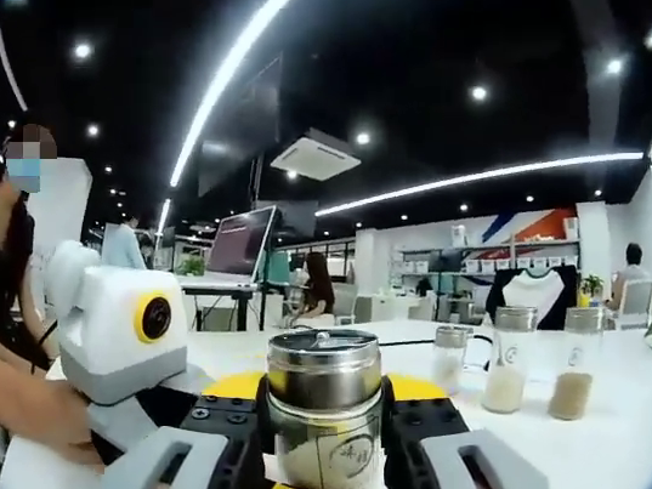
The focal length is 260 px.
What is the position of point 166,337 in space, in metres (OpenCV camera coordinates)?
(-0.084, 0.048, 0.110)

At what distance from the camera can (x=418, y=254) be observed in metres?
5.344

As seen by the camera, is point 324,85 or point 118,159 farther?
point 118,159

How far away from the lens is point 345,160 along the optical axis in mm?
3273

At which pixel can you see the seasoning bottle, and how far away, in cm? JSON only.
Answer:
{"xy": [326, 424], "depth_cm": 7.4}

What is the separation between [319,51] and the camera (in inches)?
74.49

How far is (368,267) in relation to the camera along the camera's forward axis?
5559mm

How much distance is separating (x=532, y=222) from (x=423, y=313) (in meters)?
2.968

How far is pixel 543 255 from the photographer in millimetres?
3438

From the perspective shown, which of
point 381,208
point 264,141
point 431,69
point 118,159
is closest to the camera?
point 264,141

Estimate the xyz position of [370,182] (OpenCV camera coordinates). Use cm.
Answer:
(82.4, -114.8, 459.3)

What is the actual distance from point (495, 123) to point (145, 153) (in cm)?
522.5

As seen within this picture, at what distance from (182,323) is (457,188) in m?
5.279

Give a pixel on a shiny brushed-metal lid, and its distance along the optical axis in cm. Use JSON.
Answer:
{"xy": [324, 365], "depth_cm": 8.0}

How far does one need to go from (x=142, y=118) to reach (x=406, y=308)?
4598mm

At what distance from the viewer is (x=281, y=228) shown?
2113 mm

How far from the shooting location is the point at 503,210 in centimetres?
445.6

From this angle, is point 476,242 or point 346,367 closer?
point 346,367

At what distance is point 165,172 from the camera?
4.038 meters
